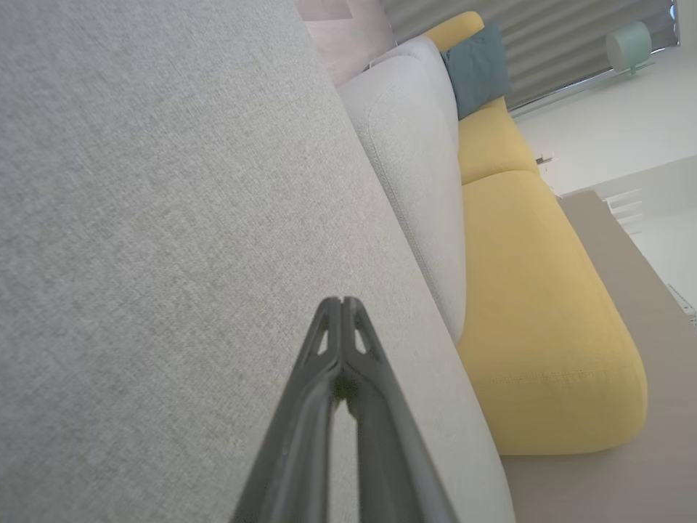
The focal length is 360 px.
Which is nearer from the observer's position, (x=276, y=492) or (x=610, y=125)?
(x=276, y=492)

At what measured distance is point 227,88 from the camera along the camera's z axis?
20.4cm

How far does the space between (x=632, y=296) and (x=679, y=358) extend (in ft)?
0.898

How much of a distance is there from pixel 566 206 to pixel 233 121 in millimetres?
1894

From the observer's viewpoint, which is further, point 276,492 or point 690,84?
point 690,84

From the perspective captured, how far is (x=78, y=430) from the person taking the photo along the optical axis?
0.341ft

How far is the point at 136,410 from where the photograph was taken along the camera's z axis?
0.119 meters

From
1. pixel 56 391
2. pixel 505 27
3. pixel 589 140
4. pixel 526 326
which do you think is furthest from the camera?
pixel 505 27

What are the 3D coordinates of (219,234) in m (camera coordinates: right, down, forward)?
(-0.061, -0.013, 0.168)

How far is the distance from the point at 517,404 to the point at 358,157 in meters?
0.661

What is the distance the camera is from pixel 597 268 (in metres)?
1.301

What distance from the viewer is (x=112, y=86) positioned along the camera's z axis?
0.142 metres

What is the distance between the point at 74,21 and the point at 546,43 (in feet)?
12.454

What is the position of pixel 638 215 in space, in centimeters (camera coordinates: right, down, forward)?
(143.1, -22.9, 175.7)

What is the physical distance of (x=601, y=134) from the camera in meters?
2.153

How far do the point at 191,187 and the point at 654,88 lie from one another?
3.266 metres

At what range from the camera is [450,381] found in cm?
41.5

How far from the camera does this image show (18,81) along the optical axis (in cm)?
11.2

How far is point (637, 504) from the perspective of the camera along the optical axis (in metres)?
0.702

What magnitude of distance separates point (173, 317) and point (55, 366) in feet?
0.137

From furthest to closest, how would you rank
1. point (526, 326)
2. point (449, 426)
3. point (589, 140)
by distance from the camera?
point (589, 140), point (526, 326), point (449, 426)

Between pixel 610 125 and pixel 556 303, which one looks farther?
pixel 610 125

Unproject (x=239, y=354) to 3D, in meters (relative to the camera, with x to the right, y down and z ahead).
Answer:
(-0.050, 0.043, 0.160)
